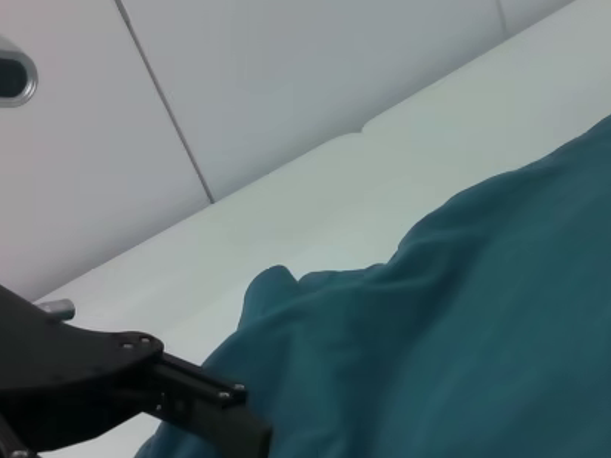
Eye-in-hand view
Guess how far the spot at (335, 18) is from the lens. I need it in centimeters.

90.2cm

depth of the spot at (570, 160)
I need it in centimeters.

63.6cm

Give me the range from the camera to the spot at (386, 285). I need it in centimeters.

55.6cm

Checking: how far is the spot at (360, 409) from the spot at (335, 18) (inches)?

21.1in

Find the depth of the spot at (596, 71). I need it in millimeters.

784mm

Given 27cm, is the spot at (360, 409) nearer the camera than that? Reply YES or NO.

NO

